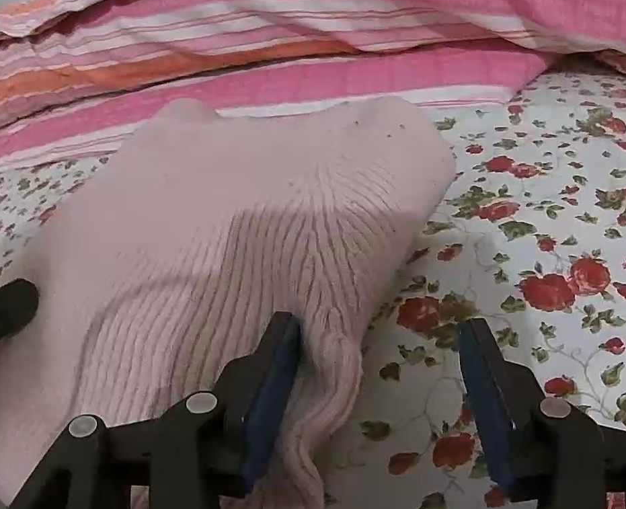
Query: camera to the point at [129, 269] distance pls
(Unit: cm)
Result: The distance between the lens and the point at [129, 269] is 16.2cm.
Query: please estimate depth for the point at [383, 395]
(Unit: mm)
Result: Looking through the camera, the point at [383, 395] is about 136mm away.
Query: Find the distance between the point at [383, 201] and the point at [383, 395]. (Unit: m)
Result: Measured in 3D, the distance from the point at [383, 201] to the point at [383, 395] is 0.069m.
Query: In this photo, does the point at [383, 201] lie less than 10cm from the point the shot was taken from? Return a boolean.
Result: false
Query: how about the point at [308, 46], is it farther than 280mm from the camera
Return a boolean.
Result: true
